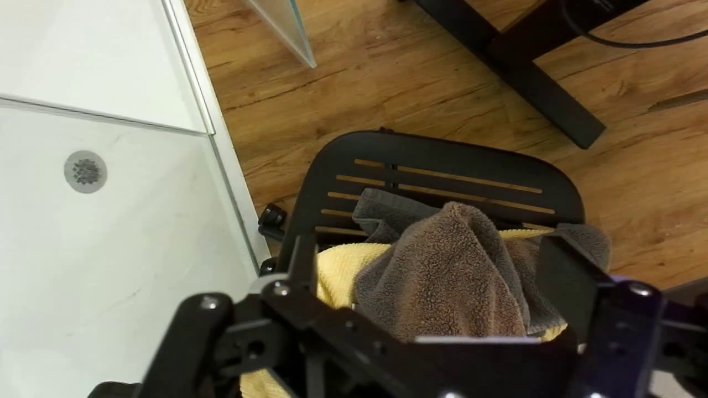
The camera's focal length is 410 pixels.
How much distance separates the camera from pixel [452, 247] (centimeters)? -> 44
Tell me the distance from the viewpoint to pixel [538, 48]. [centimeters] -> 78
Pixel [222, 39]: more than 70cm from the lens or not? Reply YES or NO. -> YES
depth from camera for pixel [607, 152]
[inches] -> 42
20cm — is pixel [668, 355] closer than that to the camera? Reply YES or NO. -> YES
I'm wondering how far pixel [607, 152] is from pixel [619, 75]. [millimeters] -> 200
